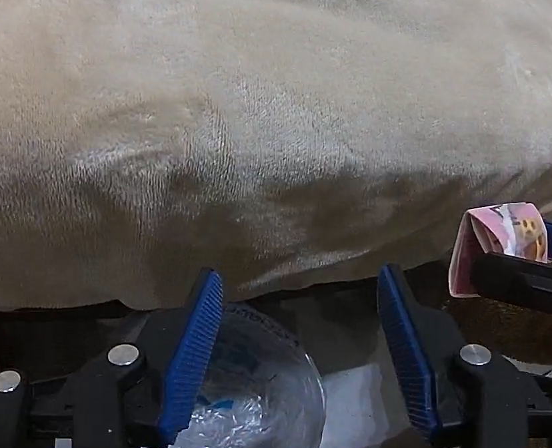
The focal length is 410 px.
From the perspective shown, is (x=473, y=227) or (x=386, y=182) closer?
(x=473, y=227)

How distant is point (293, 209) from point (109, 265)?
3.88 inches

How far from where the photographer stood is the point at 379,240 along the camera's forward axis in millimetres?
268

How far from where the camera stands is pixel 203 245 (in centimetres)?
20.8

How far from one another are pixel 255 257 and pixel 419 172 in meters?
0.105

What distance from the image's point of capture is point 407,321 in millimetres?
93

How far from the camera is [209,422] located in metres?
0.499

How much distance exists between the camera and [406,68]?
22.5cm

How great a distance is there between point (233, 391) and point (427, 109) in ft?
1.475

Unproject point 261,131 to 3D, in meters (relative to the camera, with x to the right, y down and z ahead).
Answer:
(-0.007, -0.041, 0.179)

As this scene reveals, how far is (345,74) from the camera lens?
0.204 metres

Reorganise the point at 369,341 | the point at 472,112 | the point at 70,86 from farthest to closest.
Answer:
the point at 369,341 → the point at 472,112 → the point at 70,86

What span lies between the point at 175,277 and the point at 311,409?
0.305 metres

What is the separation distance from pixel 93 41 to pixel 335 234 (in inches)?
6.55

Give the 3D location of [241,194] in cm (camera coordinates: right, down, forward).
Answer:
(-1.6, -1.3, 18.5)

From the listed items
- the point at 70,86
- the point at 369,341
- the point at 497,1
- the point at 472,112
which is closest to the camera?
the point at 70,86

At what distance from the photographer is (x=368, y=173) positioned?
0.208 m

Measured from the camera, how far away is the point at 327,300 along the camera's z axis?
2.209ft

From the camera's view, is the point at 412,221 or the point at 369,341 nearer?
the point at 412,221

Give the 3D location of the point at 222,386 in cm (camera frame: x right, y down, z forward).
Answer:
(-7.4, 22.1, 52.6)

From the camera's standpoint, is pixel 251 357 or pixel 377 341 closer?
pixel 251 357

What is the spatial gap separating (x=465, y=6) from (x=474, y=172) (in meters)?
0.148

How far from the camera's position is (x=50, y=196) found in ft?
0.490
